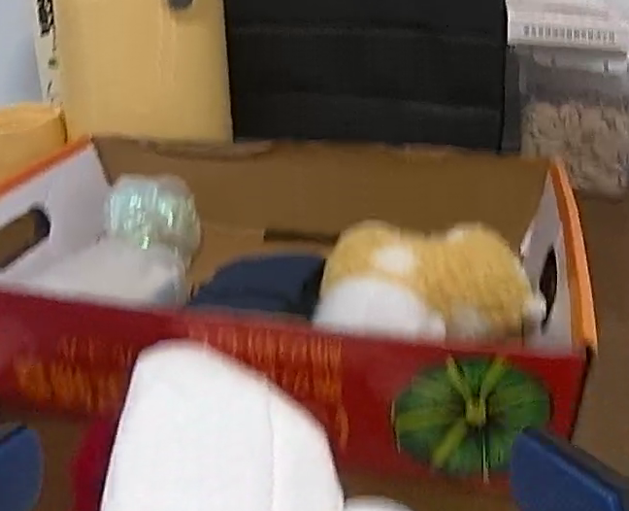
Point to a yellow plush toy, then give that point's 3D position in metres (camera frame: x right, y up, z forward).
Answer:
(432, 279), at (0.055, -0.011, 0.333)

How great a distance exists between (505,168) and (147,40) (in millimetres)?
277

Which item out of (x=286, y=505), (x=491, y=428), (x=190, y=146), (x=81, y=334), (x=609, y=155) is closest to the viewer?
(x=286, y=505)

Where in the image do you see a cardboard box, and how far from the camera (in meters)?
(44,337), 0.291 meters

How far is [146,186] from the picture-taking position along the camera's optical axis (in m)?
0.436

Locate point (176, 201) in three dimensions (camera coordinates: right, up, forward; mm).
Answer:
(-84, 33, 437)

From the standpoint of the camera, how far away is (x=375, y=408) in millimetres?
264

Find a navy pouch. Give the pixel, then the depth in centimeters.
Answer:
(262, 284), 36.7 centimeters

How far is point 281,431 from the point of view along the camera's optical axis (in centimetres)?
24.2

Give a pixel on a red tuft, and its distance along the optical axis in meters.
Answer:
(89,463), 0.253 meters

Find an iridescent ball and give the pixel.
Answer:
(152, 213)

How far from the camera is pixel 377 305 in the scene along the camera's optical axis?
0.314 m

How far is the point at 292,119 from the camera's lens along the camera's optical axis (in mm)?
657

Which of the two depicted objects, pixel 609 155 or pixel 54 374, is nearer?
pixel 54 374

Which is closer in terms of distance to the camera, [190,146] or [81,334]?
[81,334]

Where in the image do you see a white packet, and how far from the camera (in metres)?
(121,274), 0.367 metres

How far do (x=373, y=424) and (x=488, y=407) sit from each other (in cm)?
4.4

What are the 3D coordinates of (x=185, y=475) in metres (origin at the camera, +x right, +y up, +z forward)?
(-0.042, -0.073, 0.230)

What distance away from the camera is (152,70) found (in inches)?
20.69

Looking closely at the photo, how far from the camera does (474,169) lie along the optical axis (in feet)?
1.465

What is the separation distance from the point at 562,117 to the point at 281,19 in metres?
0.262

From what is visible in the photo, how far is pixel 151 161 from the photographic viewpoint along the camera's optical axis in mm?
503

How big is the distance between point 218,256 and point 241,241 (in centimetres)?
2.6
